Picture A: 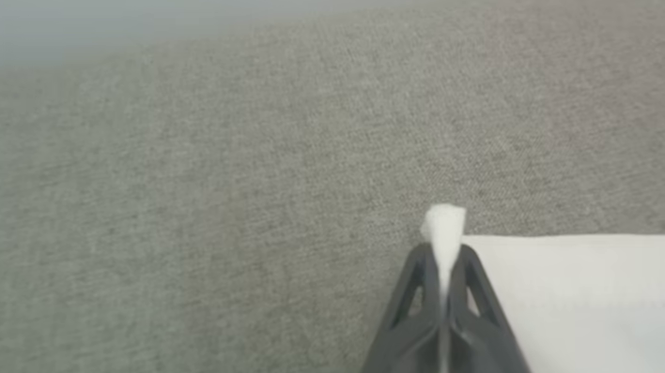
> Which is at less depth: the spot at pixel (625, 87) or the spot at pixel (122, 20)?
the spot at pixel (625, 87)
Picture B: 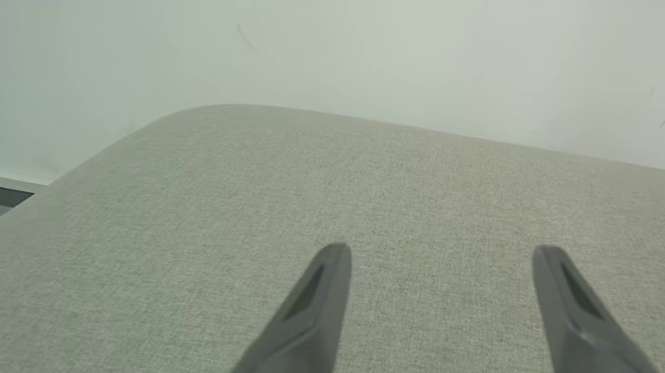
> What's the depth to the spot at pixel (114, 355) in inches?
9 inches
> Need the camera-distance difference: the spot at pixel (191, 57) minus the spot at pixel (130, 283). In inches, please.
17 inches
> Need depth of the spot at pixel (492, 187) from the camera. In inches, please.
13 inches
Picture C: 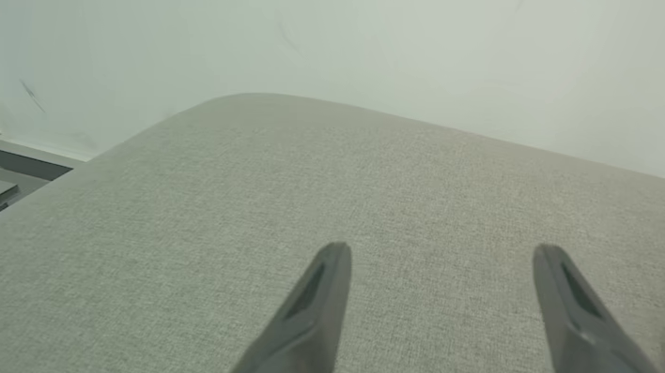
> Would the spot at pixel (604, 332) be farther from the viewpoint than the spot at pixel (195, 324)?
no
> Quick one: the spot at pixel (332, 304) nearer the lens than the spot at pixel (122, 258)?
yes
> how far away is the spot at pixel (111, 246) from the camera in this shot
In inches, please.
11 inches
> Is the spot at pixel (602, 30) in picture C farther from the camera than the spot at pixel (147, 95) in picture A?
yes
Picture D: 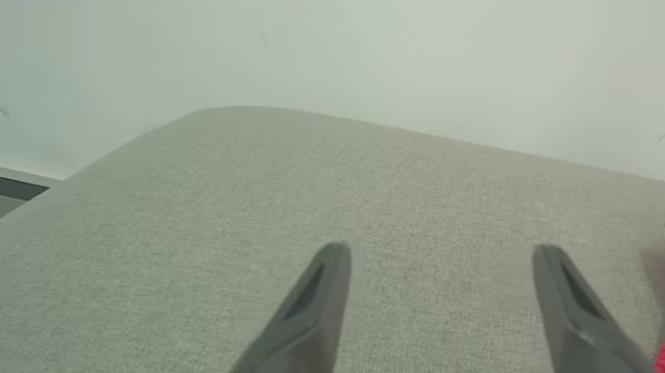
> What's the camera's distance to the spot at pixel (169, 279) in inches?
11 inches
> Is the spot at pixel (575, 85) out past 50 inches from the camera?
no
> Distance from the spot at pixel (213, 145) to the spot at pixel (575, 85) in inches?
18 inches
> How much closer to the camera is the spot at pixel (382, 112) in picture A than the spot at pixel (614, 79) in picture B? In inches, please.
16 inches
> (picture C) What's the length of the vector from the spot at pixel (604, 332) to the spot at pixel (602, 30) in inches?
24 inches
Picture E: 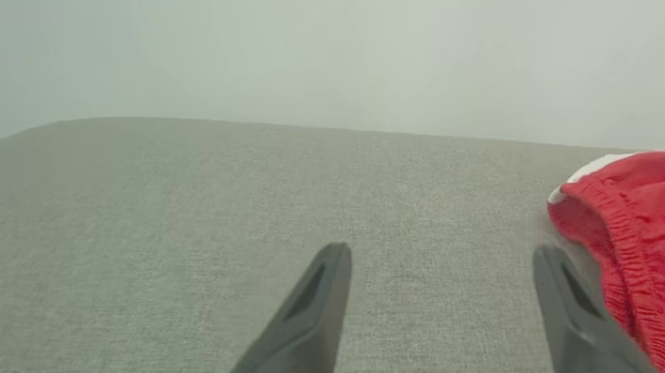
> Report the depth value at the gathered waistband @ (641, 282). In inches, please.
8 inches
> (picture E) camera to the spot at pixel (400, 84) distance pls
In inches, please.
24 inches
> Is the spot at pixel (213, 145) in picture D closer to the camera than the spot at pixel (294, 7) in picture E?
yes
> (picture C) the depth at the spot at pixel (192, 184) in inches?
14 inches
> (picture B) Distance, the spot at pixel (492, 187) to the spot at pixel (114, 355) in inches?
10 inches
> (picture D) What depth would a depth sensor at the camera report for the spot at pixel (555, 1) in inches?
22 inches
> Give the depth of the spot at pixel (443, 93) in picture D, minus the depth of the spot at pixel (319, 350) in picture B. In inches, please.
21 inches
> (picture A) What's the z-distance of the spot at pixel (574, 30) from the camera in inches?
6 inches
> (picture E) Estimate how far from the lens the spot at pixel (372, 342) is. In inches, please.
8 inches
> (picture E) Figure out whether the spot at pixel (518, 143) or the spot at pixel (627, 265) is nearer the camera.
the spot at pixel (627, 265)
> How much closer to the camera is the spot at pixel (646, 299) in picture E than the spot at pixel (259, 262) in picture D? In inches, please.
3 inches
